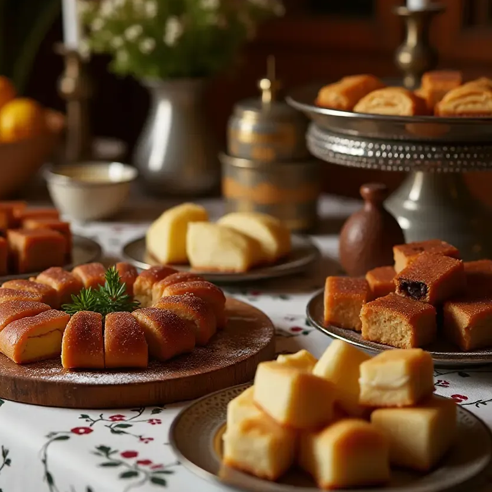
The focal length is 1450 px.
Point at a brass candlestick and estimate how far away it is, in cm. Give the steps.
Location: (75, 105)
Edge pixels: (70, 50), (79, 161)
Size in pixels = √((79 − 70)² + (161 − 50)²) = 111 px
True size ≈ 15.9 cm
Depth = focal length × true size ÷ size in pixels = 1450 × 15.9 ÷ 111 = 207.7 cm
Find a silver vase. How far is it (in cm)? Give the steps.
Location: (177, 140)
Edge pixels: (173, 79), (181, 195)
Size in pixels = √((181 − 173)² + (195 − 79)²) = 116 px
True size ≈ 15.8 cm
Depth = focal length × true size ÷ size in pixels = 1450 × 15.8 ÷ 116 = 197.5 cm
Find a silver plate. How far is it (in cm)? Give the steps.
Location: (279, 269)
Edge pixels: (124, 258), (315, 259)
Size in pixels = √((315 − 124)² + (259 − 258)²) = 191 px
True size ≈ 22.0 cm
Depth = focal length × true size ÷ size in pixels = 1450 × 22.0 ÷ 191 = 167.0 cm
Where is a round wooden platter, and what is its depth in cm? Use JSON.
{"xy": [107, 383], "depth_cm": 135.1}
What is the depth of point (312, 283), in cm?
166.8
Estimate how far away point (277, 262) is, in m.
1.663
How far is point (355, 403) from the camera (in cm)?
125.5
